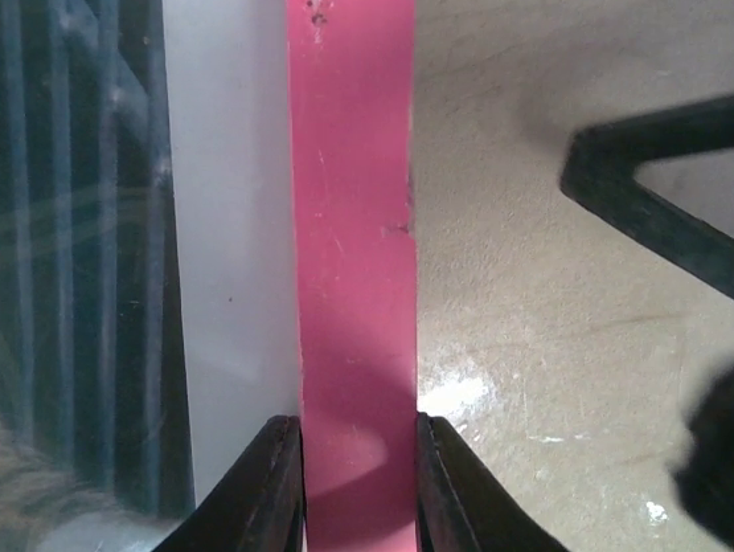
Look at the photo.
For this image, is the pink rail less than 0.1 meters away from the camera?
Yes
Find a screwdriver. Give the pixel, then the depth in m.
I can't find the screwdriver in this picture.
